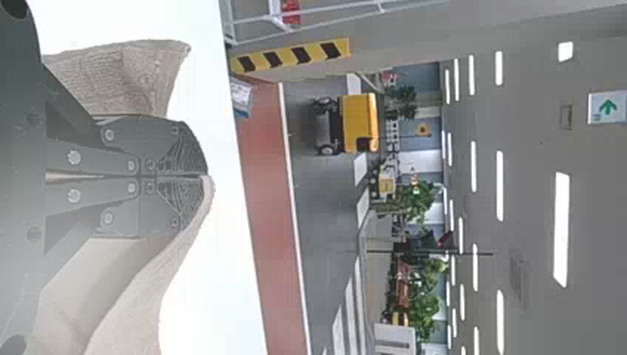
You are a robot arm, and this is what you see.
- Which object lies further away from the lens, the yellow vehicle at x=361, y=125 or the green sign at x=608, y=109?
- The yellow vehicle
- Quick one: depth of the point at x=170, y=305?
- 0.43 meters
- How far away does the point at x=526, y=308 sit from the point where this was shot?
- 4.61 meters
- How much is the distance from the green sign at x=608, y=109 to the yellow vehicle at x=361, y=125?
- 2.25 meters
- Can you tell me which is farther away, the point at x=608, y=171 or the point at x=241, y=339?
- The point at x=608, y=171
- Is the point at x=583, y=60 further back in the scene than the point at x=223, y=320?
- Yes
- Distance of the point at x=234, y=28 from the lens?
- 2.02 meters
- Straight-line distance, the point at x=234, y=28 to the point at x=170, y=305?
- 1.96 meters
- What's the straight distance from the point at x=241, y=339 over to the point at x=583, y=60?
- 3.76 meters
